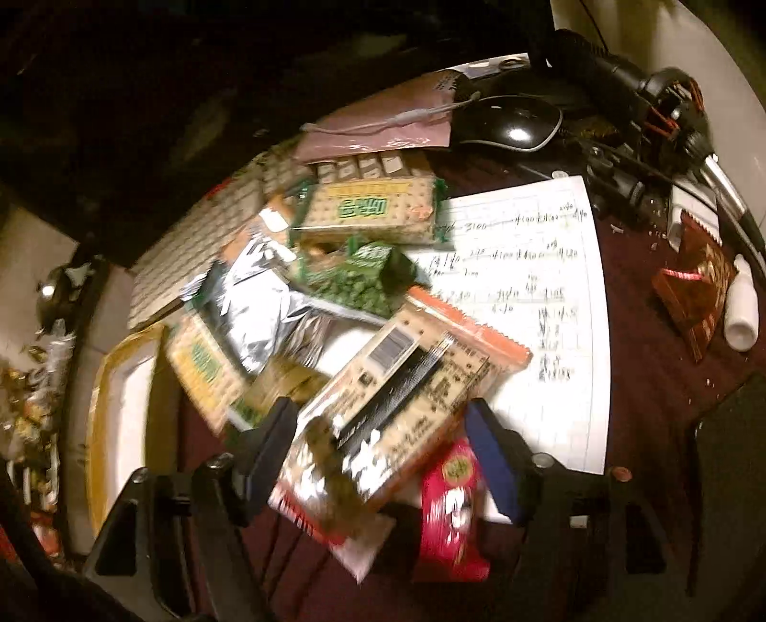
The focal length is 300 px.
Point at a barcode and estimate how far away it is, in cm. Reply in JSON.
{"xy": [392, 348], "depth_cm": 13.7}
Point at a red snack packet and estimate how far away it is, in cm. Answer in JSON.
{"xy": [453, 484], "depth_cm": 10.6}
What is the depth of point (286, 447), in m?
0.099
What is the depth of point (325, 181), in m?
0.203
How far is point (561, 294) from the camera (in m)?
0.120
